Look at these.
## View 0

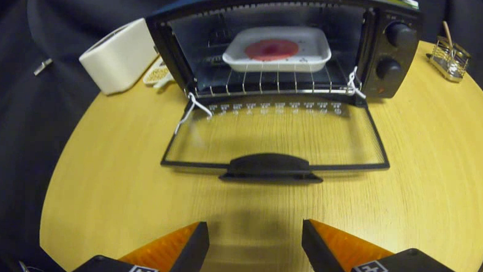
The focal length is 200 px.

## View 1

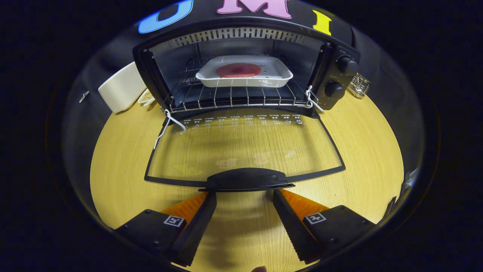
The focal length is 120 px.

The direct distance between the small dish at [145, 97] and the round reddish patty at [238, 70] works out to 11 inches.
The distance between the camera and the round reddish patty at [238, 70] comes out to 7 inches.
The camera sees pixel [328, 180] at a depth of 7 inches.
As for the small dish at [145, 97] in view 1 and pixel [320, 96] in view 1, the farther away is the small dish at [145, 97] in view 1.
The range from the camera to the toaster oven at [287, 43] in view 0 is 10 inches.
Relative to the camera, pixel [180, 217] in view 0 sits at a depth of 9 inches.
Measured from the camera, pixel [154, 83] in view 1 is 5 inches away.
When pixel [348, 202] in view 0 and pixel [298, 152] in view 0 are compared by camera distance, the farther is pixel [298, 152] in view 0.
